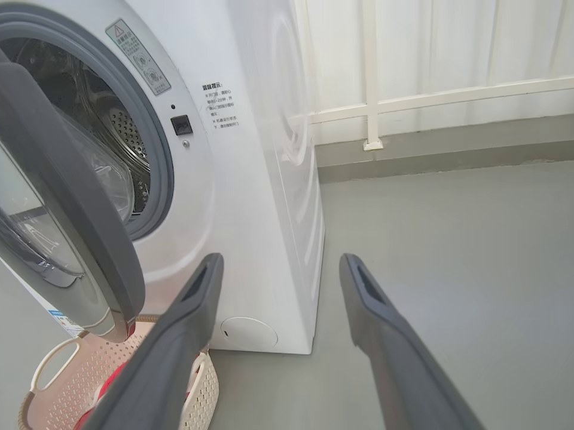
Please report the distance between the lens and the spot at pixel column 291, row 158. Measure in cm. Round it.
~44 cm
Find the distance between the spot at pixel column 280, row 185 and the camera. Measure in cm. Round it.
~38 cm
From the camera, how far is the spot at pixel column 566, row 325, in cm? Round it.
~49 cm
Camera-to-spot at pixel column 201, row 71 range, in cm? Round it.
~28 cm
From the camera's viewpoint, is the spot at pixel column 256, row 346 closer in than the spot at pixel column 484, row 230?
yes
